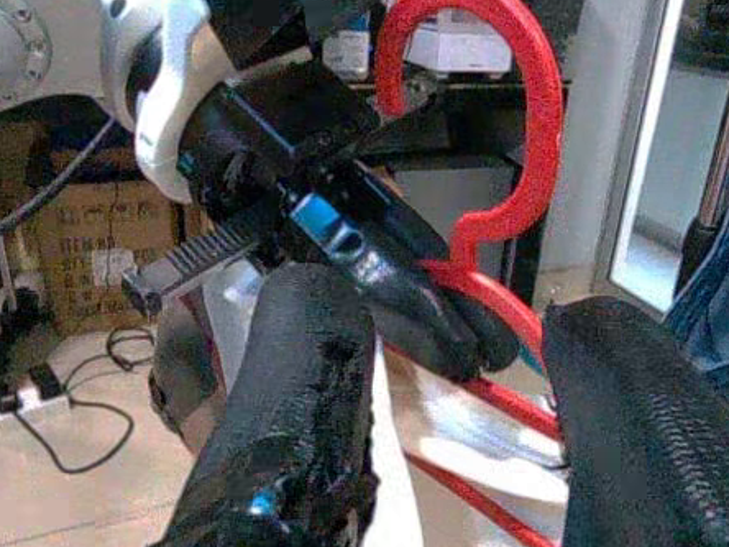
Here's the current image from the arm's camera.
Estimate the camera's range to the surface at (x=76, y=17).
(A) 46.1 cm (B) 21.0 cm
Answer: B
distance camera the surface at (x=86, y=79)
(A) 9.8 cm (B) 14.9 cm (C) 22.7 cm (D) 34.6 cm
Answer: C
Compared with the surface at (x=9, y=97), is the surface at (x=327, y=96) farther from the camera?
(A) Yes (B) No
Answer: B
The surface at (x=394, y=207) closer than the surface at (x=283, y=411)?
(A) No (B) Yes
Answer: A
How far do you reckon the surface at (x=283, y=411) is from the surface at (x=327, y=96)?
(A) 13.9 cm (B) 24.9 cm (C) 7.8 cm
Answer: A
